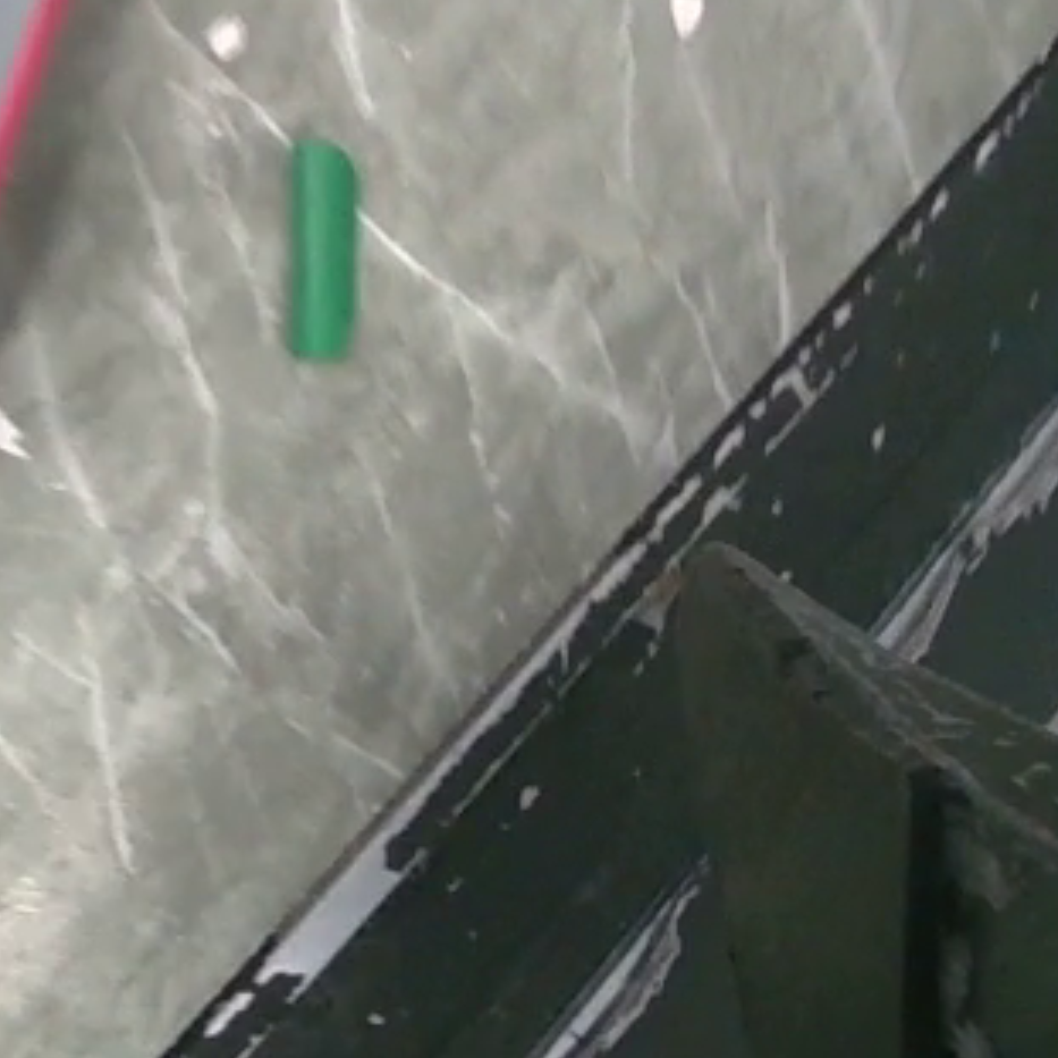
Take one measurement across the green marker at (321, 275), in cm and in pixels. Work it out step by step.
Physical size ≈ 4.2 cm
Edge pixels: (321, 141), (321, 358)
Size in pixels = 358 − 141 = 217 px
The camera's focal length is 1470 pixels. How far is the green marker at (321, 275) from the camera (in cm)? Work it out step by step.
Depth = focal length × physical size / size in pixels = 1470 × 4.2 / 217 = 28.5 cm
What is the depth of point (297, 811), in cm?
29.0
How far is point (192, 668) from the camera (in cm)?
28.3
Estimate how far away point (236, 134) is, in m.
0.287
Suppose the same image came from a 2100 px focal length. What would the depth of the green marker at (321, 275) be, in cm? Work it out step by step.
Depth = focal length × physical size / size in pixels = 2100 × 4.2 / 217 = 40.6 cm
